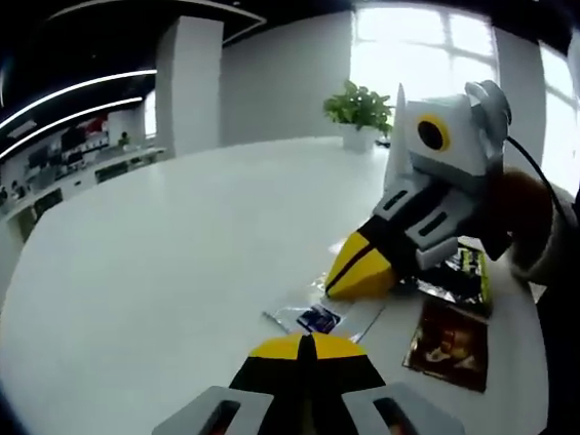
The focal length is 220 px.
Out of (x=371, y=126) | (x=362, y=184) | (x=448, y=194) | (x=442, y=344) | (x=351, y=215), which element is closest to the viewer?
(x=442, y=344)

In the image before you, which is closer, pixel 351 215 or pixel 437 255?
pixel 437 255

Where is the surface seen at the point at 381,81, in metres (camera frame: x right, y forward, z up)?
(0.976, 1.930, 1.542)

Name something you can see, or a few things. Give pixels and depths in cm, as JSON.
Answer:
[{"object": "potted plant", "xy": [358, 114], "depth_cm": 89.5}, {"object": "blue label", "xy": [319, 319], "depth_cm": 13.0}, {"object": "dark red packet", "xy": [450, 343], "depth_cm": 9.6}, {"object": "white table", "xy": [170, 273], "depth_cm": 17.0}]

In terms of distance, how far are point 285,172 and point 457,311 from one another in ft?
1.414

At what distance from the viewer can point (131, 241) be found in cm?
21.7

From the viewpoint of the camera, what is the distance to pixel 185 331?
116 millimetres

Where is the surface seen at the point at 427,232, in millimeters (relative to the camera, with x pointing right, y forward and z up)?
(94, 129, -9)

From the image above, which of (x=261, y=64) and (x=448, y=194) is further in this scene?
(x=261, y=64)

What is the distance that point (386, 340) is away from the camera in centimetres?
11.1

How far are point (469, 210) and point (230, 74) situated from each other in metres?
4.091

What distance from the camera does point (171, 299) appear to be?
142 mm

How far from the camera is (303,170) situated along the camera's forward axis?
51.7 cm

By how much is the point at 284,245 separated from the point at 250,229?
0.172 feet

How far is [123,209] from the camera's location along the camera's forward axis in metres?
0.316

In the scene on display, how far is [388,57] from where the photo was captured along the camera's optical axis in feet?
5.776

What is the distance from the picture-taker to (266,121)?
302.5cm

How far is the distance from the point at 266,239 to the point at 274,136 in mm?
3060
